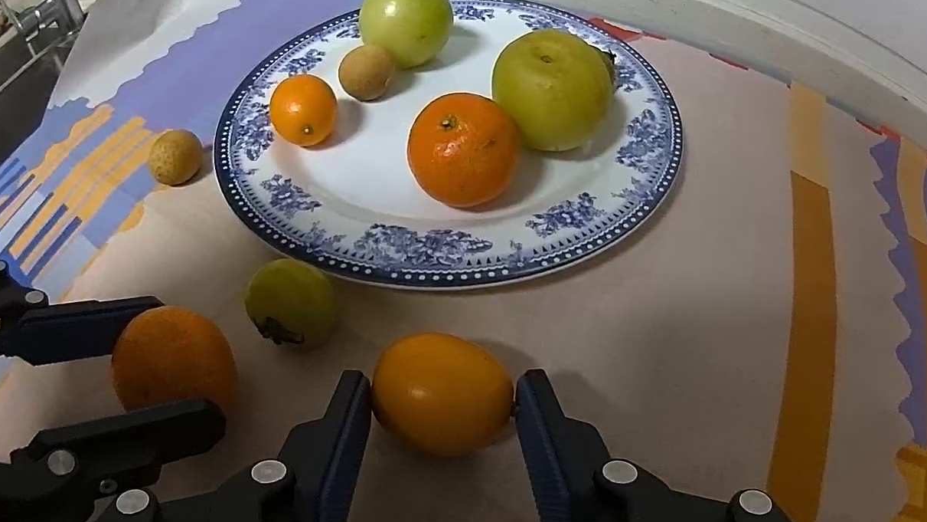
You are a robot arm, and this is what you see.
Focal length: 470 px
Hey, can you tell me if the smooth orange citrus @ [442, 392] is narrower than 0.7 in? no
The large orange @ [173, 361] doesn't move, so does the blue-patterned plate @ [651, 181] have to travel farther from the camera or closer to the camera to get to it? closer
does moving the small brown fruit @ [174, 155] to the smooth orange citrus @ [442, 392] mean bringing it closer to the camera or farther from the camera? closer
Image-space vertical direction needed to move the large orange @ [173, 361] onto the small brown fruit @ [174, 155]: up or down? up
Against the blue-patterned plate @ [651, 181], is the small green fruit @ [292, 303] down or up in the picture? down
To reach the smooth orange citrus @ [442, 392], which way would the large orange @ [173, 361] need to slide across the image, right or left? right
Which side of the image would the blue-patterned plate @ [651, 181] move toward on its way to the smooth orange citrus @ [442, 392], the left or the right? left
